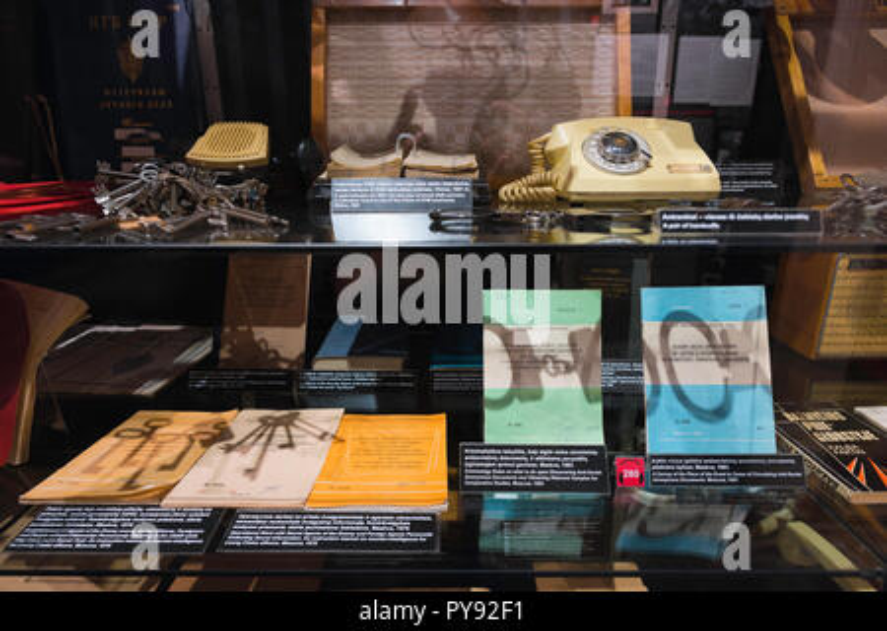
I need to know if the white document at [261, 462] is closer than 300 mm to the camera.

nope

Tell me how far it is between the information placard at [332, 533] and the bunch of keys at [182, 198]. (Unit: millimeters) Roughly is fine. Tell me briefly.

380 mm

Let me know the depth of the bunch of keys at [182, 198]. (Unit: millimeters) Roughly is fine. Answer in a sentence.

It's roughly 730 mm from the lens.

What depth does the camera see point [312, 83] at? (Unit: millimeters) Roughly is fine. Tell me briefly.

Looks like 865 mm.

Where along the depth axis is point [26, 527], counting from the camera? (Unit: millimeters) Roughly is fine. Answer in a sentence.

The depth is 659 mm.

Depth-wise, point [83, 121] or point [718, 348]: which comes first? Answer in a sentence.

Point [718, 348] is the nearer one.

